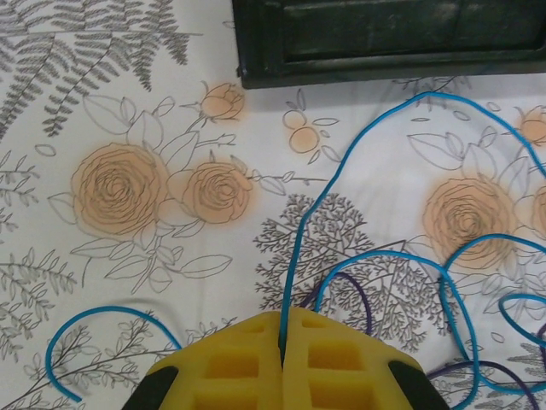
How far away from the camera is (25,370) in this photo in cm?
12.5

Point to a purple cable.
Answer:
(365, 301)

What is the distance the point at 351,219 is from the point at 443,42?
0.072 m

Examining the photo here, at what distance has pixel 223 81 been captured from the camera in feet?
0.480

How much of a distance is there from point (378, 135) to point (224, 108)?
68 mm

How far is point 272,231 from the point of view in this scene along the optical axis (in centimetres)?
13.6

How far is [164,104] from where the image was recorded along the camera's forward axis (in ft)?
0.472

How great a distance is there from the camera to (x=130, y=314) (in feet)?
0.425

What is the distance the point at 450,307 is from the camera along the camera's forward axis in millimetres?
133

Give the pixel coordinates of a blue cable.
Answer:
(300, 225)

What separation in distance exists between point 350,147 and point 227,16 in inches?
3.26

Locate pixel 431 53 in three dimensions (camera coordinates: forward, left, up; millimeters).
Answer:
(115, -54, 53)

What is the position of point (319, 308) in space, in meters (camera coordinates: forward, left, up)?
(0.131, -0.017, -0.041)

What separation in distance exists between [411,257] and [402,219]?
0.020m

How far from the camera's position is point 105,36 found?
0.149m

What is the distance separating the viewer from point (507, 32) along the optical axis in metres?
0.113
